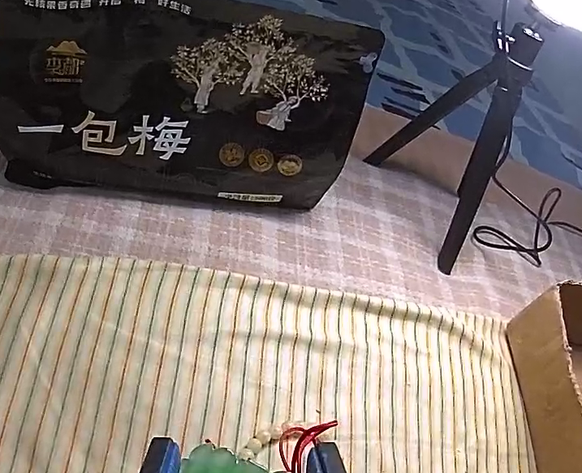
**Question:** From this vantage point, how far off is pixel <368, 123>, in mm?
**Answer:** Around 509 millimetres.

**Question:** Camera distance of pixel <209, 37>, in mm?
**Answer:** 275 millimetres or so.

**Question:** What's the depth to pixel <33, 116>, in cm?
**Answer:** It's about 27.7 centimetres away.

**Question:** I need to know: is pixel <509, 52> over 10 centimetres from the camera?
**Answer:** yes

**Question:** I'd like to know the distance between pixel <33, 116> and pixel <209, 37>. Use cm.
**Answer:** Somewhere around 11.7 centimetres.

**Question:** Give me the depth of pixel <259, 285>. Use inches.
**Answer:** Close to 12.1 inches.

